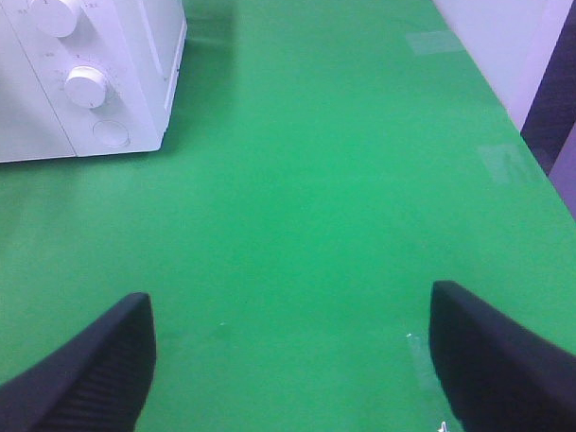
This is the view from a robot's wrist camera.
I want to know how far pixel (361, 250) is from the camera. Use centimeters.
43.5

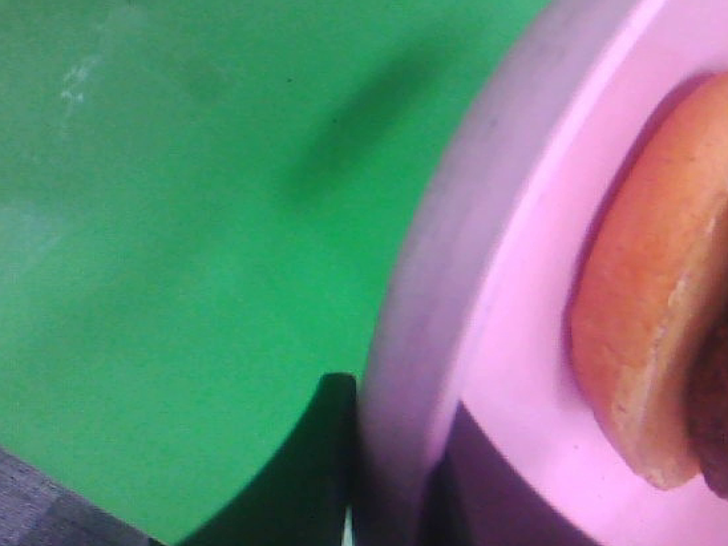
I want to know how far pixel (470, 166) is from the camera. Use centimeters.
8.6

